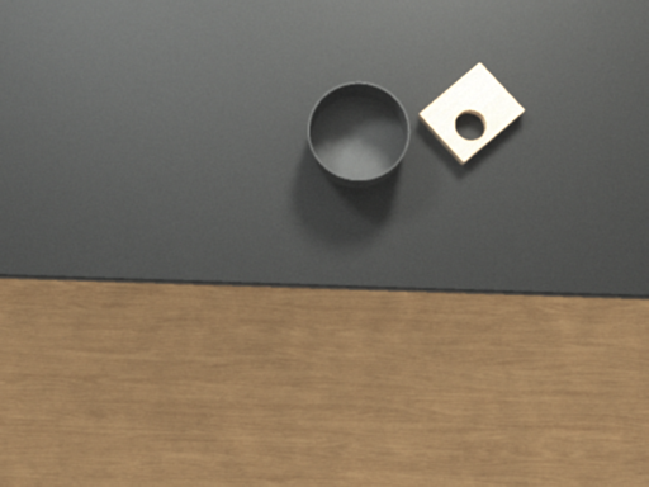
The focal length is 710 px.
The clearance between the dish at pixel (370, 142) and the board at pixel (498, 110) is 1.8 cm.
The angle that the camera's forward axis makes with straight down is 9°.
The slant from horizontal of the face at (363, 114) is 0°.
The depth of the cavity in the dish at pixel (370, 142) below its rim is 3.2 cm.
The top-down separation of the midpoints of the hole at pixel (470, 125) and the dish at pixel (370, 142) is 11.0 cm.
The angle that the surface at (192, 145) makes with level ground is 0°.
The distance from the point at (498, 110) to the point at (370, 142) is 12.8 cm.
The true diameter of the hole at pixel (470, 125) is 3.2 cm.
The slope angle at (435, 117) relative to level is 1°.
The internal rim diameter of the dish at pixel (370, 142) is 9.3 cm.
